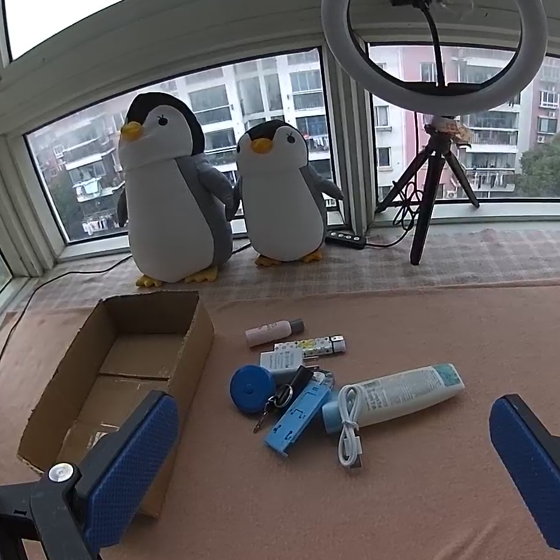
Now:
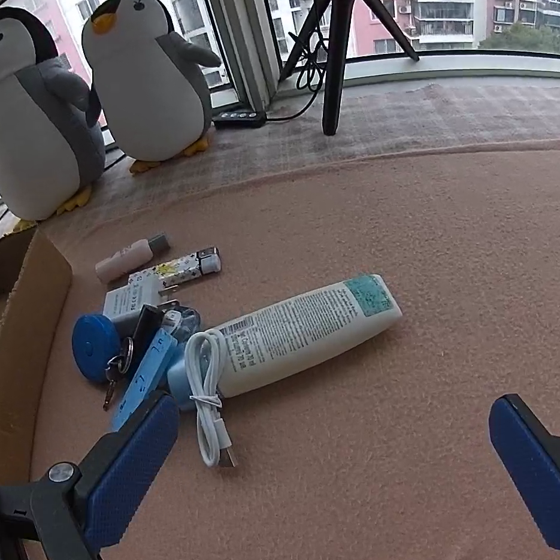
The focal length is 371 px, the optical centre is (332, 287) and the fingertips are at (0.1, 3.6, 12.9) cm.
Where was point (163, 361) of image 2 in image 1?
[321, 401]
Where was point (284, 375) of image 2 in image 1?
[394, 417]
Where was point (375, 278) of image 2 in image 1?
[450, 366]
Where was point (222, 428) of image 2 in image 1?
[359, 442]
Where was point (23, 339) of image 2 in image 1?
[186, 374]
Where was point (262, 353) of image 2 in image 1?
[386, 401]
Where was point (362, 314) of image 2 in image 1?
[443, 385]
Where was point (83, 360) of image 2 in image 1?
[241, 397]
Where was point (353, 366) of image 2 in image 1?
[434, 416]
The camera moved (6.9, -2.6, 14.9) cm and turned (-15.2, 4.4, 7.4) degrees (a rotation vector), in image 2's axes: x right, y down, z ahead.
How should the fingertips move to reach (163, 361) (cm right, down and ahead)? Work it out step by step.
Same point in image 1: (321, 401)
Lens distortion: too large to triangulate
Estimated depth ≈ 19.6 cm
Right of the camera ≈ -9.8 cm
Down from the camera ≈ 4.3 cm
From the fingertips = (right, down, depth) − fingertips = (-9.8, 4.3, 19.6) − (0.1, 3.6, 12.9) = (-9.9, 0.7, 6.7) cm
Between the fingers? no
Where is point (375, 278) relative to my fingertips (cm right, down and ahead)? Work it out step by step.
Same point in image 1: (450, 366)
Lens distortion: too large to triangulate
Estimated depth ≈ 22.9 cm
Right of the camera = (x − centre x) × depth / focal length = (375 − 332) × 22.9 / 371 = 2.7 cm
Down from the camera = (y − centre y) × depth / focal length = (278 − 287) × 22.9 / 371 = -0.6 cm
From the fingertips = (right, down, depth) − fingertips = (2.7, -0.6, 22.9) − (0.1, 3.6, 12.9) = (2.6, -4.2, 10.0) cm
Between the fingers? no
